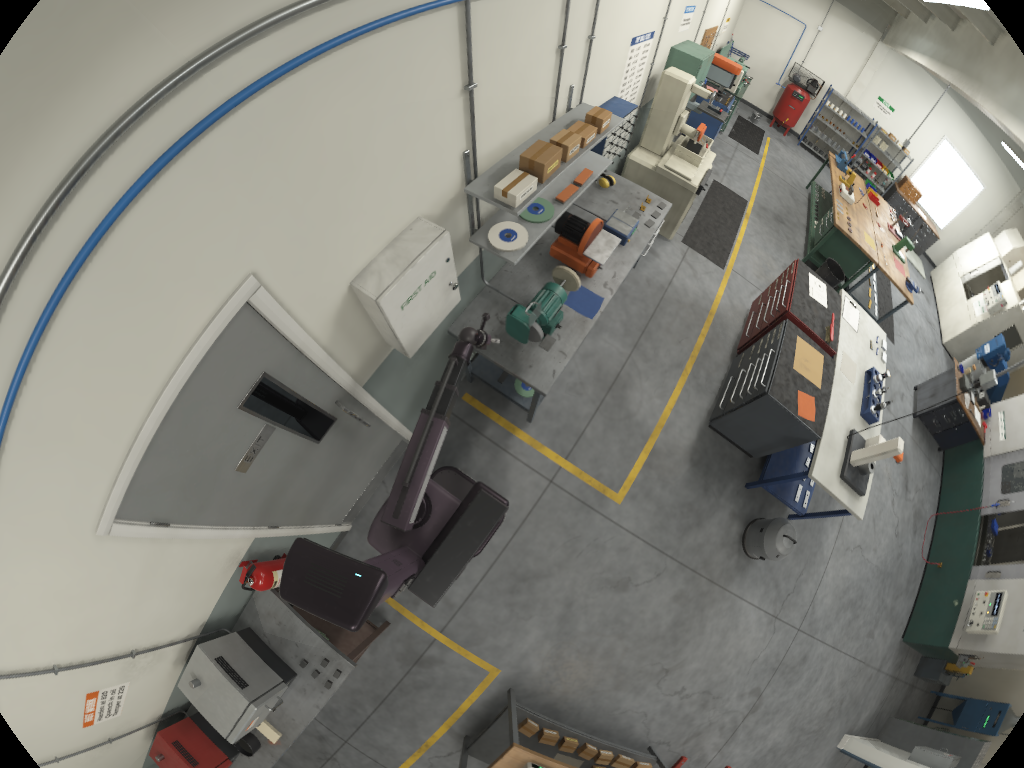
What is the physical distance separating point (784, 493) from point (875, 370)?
4.265 feet

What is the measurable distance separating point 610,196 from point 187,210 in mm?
2611

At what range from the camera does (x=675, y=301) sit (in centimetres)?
313.9

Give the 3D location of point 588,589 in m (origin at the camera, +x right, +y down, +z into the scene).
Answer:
(0.552, 1.483, 2.324)

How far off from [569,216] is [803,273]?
2123mm

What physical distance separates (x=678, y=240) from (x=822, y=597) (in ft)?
13.029

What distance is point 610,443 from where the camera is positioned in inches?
105.89

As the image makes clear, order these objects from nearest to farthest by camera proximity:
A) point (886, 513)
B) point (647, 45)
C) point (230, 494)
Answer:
point (230, 494) < point (647, 45) < point (886, 513)

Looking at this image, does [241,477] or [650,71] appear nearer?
[241,477]

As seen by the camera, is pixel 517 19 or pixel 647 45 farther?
pixel 647 45

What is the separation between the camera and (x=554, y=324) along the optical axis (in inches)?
74.96

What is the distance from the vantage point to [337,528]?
7.150ft

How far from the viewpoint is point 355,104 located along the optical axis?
26.55 inches

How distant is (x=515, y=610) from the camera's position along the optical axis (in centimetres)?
226.5

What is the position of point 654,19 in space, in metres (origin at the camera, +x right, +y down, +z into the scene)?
(0.995, -2.545, 1.507)

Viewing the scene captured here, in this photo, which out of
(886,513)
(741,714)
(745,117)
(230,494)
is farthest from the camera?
(745,117)

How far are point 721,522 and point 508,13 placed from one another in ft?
11.071

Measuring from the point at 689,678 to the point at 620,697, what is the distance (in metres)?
0.599

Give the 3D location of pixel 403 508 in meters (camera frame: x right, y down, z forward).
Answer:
(-0.351, 0.403, 1.105)

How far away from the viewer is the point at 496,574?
235.2 cm

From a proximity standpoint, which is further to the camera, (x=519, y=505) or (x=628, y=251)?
(x=519, y=505)

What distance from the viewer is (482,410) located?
108.21 inches

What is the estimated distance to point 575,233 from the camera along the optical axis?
1962mm
